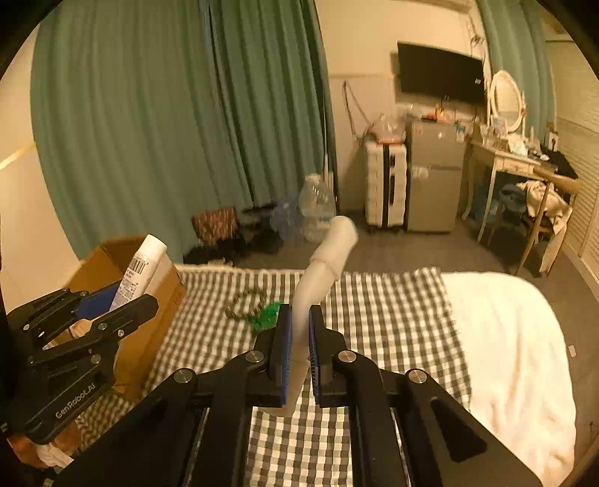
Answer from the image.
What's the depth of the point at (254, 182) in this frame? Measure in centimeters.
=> 205.4
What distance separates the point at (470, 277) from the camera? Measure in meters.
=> 0.359
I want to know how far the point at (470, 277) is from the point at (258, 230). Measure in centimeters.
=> 157.5
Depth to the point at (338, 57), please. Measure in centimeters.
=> 126.1
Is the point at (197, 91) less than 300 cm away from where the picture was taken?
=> Yes.
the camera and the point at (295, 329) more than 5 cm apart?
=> Yes.
